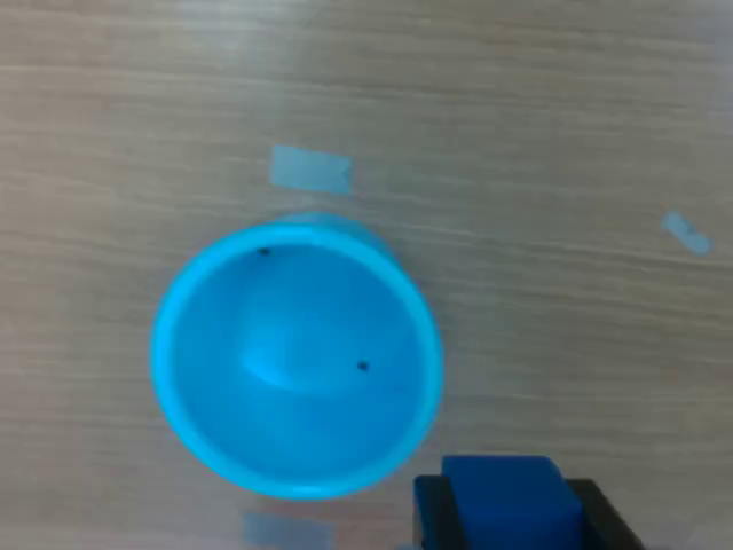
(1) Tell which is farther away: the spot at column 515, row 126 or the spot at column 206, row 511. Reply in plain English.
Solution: Farther: the spot at column 206, row 511
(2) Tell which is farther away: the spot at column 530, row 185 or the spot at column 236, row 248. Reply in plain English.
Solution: Farther: the spot at column 530, row 185
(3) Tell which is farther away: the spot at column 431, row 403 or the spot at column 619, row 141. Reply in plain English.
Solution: Farther: the spot at column 619, row 141
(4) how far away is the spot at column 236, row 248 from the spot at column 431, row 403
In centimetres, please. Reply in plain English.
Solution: Around 8.4 centimetres, point to point.
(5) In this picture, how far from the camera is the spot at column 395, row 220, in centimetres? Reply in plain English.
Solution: It's 29.9 centimetres away.
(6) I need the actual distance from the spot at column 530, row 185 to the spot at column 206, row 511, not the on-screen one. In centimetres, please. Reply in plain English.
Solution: Approximately 21.5 centimetres.
